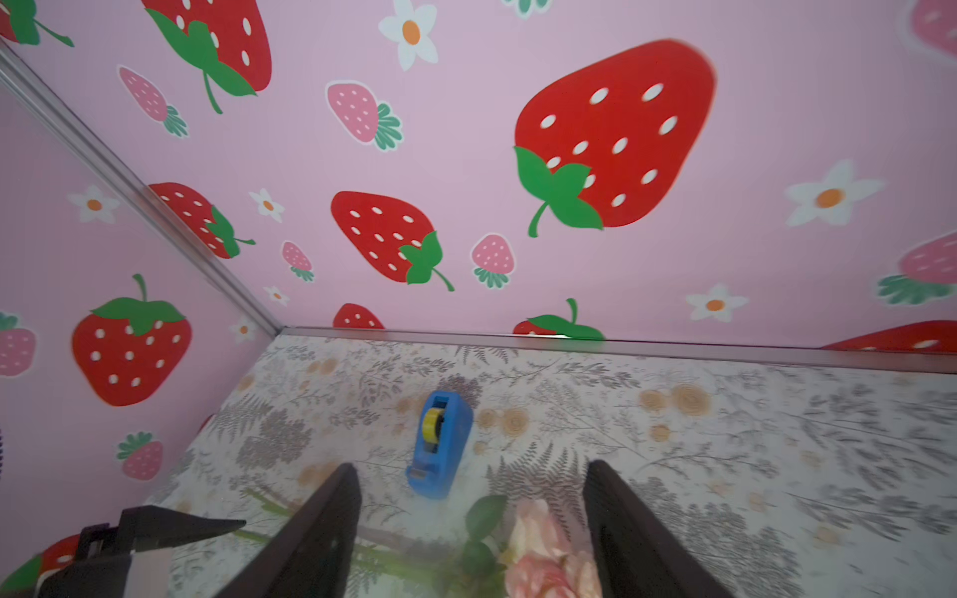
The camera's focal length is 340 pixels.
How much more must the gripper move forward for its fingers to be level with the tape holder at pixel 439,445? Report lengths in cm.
24.2 cm
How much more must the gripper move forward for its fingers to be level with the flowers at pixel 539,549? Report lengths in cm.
10.9 cm
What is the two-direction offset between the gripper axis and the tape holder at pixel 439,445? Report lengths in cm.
4.7 cm to the left, then 26.9 cm down
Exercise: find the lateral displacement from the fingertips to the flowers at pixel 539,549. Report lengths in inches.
2.2 in to the right
